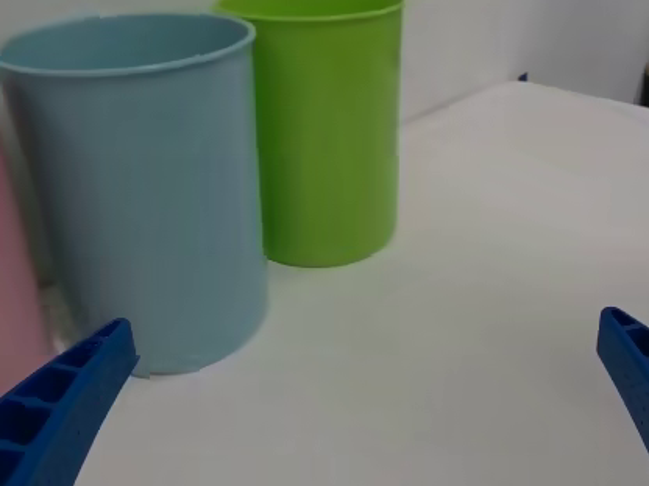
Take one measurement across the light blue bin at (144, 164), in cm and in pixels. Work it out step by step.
True size ≈ 26.4 cm
Edge pixels: (125, 15), (143, 375)
Apparent size = √((143 - 125)² + (375 - 15)²) = 360 px
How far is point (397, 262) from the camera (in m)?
0.552
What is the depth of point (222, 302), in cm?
42.9
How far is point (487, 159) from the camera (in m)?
0.747
